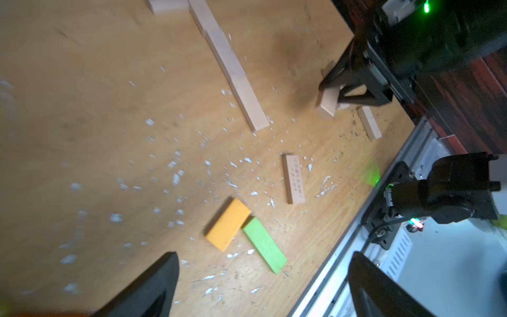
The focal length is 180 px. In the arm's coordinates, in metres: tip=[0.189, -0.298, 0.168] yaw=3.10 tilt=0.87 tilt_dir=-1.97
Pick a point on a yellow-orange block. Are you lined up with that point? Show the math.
Yellow-orange block: pixel (227, 223)
Going straight down, the gripper lands at: (214, 240)
Offset right in the image ≈ 0.015 m
Offset up in the image ≈ 0.019 m
Image right, in the arm's axes = (cos(yaw), sin(yaw)) = (cos(3.10), sin(3.10)) = (-0.999, 0.042)
Image up, in the arm's axes = (-sin(yaw), cos(yaw)) = (-0.042, -0.999)
Move = offset right * image right + offset up * image up = 0.015 * (-0.999, 0.042) + 0.019 * (-0.042, -0.999) = (-0.016, -0.018) m
Goal = tip + move = (0.189, -0.298) + (-0.016, -0.018) = (0.173, -0.316) m
Distance to move = sqrt((-0.016)^2 + (-0.018)^2) = 0.024 m
Lined up (within 0.02 m)? 0.024 >= 0.02, so no
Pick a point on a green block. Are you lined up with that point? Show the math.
Green block: pixel (264, 244)
Going straight down, the gripper lands at: (214, 240)
Offset right in the image ≈ 0.070 m
Offset up in the image ≈ -0.006 m
Image right, in the arm's axes = (cos(yaw), sin(yaw)) = (cos(3.10), sin(3.10)) = (-0.999, 0.042)
Image up, in the arm's axes = (-sin(yaw), cos(yaw)) = (-0.042, -0.999)
Move = offset right * image right + offset up * image up = 0.070 * (-0.999, 0.042) + (-0.006) * (-0.042, -0.999) = (-0.070, 0.009) m
Goal = tip + move = (0.189, -0.298) + (-0.070, 0.009) = (0.119, -0.289) m
Distance to move = sqrt((-0.070)^2 + 0.009^2) = 0.071 m
Lined up (within 0.02 m)? 0.071 >= 0.02, so no
